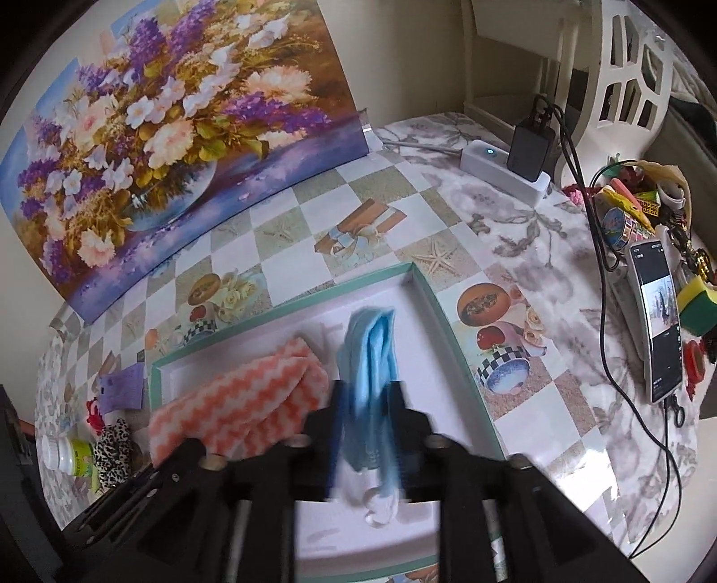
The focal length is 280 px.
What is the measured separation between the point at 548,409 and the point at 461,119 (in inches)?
18.10

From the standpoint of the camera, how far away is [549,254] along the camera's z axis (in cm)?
24.3

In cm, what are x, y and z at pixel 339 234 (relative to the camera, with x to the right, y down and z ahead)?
(-2.7, -8.8, 29.1)

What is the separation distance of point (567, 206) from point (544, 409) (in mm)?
260

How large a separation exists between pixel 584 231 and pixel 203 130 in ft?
1.614

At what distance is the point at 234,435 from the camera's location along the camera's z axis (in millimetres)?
186

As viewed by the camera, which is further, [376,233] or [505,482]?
[376,233]

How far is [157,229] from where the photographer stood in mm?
302

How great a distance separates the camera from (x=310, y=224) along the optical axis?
0.304 m

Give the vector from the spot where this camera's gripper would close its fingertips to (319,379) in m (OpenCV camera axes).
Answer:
(-0.036, 0.014, 0.085)

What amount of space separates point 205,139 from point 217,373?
28.7cm

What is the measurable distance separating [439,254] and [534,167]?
0.162m

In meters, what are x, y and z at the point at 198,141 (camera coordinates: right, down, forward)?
(-0.210, -0.221, 0.252)

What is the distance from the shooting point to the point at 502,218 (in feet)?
0.887

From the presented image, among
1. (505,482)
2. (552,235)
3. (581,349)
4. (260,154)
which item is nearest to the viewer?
(505,482)

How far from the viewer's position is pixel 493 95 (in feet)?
1.270

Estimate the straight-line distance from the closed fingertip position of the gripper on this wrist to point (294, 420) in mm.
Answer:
104

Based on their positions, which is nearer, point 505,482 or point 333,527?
point 505,482

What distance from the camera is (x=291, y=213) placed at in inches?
12.53

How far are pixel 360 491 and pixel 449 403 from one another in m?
0.100

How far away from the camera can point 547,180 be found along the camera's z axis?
0.834 feet

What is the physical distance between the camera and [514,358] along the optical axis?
0.689 feet

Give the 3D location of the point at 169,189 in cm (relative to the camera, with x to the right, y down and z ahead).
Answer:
(-26.3, -17.1, 27.6)

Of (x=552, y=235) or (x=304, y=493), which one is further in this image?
(x=552, y=235)

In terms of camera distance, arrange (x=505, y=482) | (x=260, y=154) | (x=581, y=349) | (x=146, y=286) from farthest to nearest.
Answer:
(x=146, y=286)
(x=260, y=154)
(x=581, y=349)
(x=505, y=482)

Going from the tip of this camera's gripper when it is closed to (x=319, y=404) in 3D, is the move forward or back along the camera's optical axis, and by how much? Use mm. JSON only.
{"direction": "forward", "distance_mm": 77}

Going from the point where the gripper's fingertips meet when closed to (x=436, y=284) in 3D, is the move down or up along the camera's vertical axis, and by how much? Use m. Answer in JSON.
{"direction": "up", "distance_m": 0.066}
